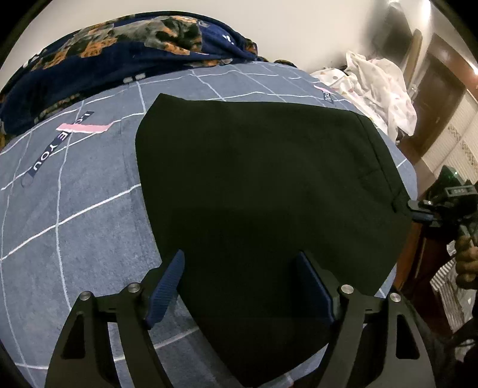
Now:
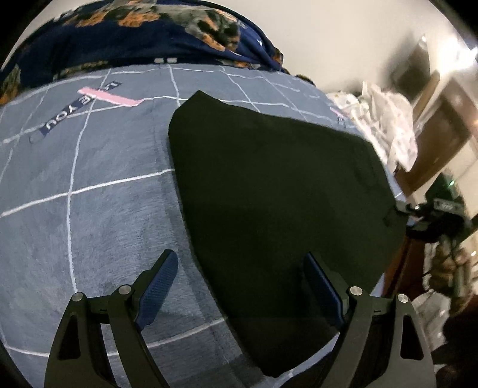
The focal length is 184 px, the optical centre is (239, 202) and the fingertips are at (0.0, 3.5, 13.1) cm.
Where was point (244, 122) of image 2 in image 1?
[210, 116]
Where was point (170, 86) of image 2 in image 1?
[138, 102]
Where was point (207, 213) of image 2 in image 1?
[171, 222]
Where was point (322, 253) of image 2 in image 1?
[315, 250]
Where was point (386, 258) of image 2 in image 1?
[396, 248]
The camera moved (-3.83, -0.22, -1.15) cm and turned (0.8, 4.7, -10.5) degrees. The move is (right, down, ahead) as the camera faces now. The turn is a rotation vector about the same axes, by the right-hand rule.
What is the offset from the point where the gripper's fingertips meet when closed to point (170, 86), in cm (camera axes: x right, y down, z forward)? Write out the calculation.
Same point in image 1: (138, 102)
Lens distortion: too large to triangulate
Estimated depth ≈ 22.3 cm
Right of the camera ≈ -10.5 cm
Down from the camera ≈ -17.6 cm
Offset = (right, down, depth) - fingertips = (-10.5, -17.6, 22.3) - (0.0, 3.5, 13.1) = (-10.5, -21.1, 9.2) cm
If I closed now, would that point be between the fingertips? no
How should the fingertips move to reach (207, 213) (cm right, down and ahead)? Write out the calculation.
Same point in image 1: (171, 222)
Lens distortion: small
Without the rotation = (171, 222) rotated by (-0.8, -4.7, 10.5) degrees = (150, 211)
Shift in x = 150 - 207 = -57 px
Pixels from centre = 150 - 239 = -89 px
Depth = (focal length × move right - pixels from centre × move ahead) / shift = (184 × (-3.83) - (-89) × (-1.15)) / (-57) = (-704.72 - 102.35) / (-57) = -807.07 / (-57) = 14.2 cm
Right of the camera = (x - centre x) × depth / focal length = (207 - 239) × 14.2 / 184 = -2.5 cm
Down from the camera = (y - centre y) × depth / focal length = (213 - 202) × 14.2 / 184 = 0.8 cm
Offset = (right, down, depth) - fingertips = (-2.5, 0.8, 14.2) - (0.0, 3.5, 13.1) = (-2.5, -2.7, 1.1) cm
If I closed now, would that point be between the fingertips? no
